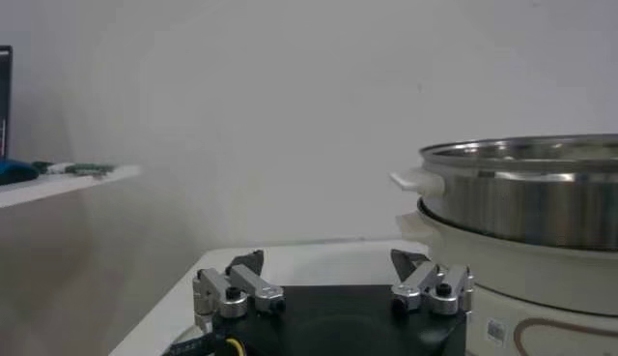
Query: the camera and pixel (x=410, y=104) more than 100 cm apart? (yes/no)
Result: No
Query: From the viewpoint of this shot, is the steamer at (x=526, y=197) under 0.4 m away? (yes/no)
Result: Yes
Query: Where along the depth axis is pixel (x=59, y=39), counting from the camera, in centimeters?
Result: 68.6 cm
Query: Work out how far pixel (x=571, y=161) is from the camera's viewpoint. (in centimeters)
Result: 24.3 cm
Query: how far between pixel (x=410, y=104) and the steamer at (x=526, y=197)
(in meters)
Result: 0.437 m
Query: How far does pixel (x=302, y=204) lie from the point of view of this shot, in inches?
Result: 28.1 in
